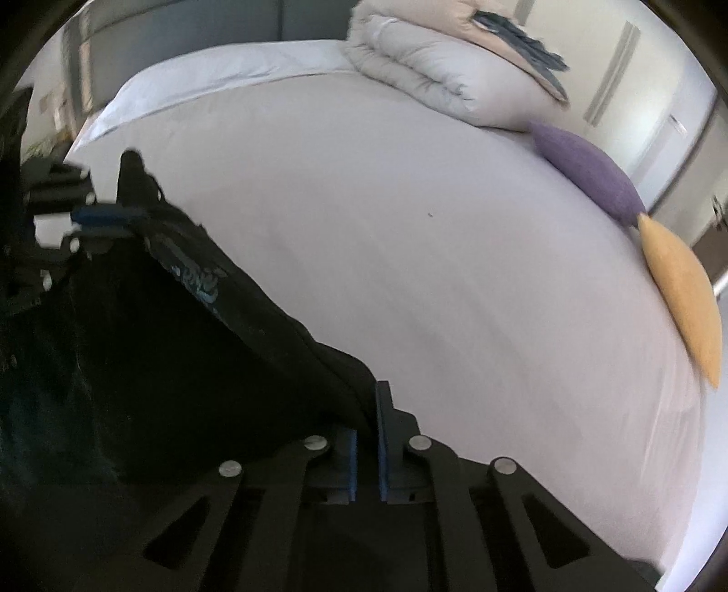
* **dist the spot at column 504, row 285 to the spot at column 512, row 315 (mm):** 35
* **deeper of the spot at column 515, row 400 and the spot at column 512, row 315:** spot at column 512, row 315
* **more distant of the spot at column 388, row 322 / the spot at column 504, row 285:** spot at column 504, row 285
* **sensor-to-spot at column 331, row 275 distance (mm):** 226
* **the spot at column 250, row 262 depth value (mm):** 219
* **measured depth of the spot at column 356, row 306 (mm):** 215
